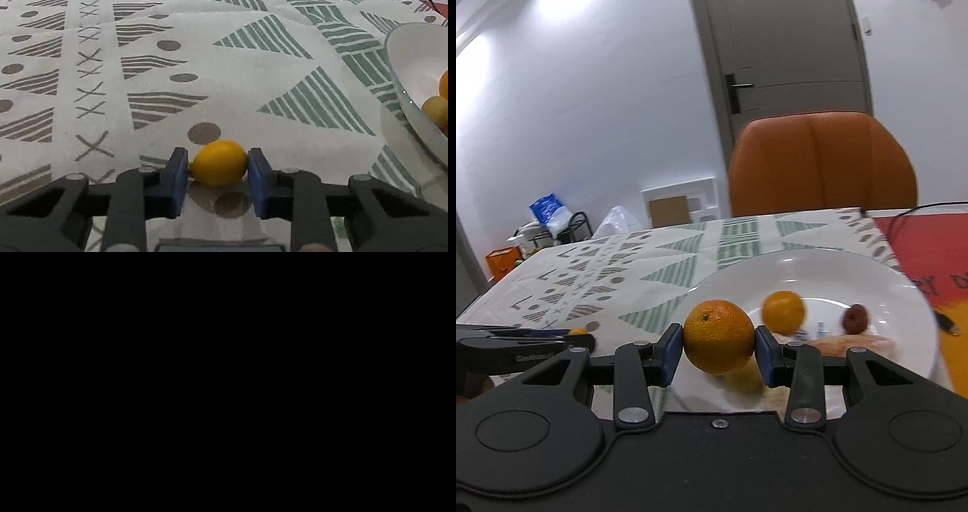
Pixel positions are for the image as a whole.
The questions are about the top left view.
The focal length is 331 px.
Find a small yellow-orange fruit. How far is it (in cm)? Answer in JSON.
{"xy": [218, 162], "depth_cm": 15.0}
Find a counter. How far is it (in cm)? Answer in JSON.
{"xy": [133, 57], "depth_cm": 23.7}
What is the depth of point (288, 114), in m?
0.205
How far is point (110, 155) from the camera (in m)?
0.163
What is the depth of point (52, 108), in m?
0.185
